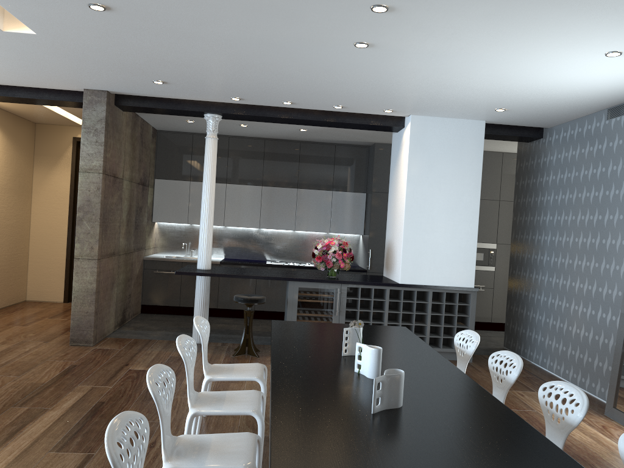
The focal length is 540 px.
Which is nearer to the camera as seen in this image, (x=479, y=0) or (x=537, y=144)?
(x=479, y=0)

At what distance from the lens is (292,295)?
6555 mm

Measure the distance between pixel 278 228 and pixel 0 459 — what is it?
20.1 ft

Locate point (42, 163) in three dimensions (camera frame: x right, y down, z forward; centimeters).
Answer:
(-453, -118, 908)

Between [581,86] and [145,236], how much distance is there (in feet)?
21.2

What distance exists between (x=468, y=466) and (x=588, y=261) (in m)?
4.55

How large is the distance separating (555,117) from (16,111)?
294 inches

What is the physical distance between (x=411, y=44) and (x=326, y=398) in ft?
8.98

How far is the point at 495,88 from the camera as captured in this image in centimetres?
514

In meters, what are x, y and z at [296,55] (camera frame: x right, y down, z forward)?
(-0.13, -1.50, 4.54)

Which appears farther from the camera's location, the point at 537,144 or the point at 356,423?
the point at 537,144

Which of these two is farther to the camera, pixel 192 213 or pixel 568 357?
pixel 192 213

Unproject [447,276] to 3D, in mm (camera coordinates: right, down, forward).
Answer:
(1667, 528, 6645)

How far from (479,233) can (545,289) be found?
2.39 m

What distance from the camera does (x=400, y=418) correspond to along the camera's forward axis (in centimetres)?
246

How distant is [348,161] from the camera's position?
9210 millimetres

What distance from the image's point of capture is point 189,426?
3200mm

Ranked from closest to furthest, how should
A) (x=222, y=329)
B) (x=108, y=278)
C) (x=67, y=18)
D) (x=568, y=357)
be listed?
1. (x=67, y=18)
2. (x=568, y=357)
3. (x=108, y=278)
4. (x=222, y=329)

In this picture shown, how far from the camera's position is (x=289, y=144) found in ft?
30.0

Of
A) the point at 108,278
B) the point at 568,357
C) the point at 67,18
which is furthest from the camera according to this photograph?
the point at 108,278

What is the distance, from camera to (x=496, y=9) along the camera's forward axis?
11.0 feet

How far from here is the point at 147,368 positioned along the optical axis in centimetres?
556

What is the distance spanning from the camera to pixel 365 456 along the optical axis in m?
2.03
